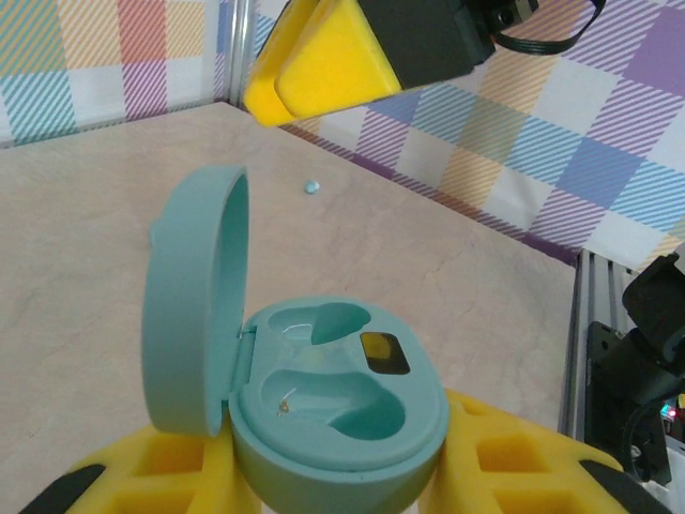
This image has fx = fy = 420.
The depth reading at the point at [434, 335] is 44.5 centimetres.
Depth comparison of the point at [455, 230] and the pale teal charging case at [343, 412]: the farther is the point at [455, 230].
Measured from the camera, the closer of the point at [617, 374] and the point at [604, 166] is the point at [617, 374].
